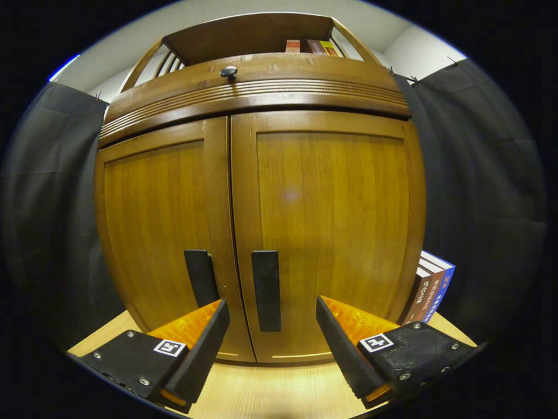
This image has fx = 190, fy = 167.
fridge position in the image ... not in frame
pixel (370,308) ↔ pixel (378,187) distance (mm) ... 231
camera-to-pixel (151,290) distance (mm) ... 252
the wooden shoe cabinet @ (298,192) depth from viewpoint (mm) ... 225
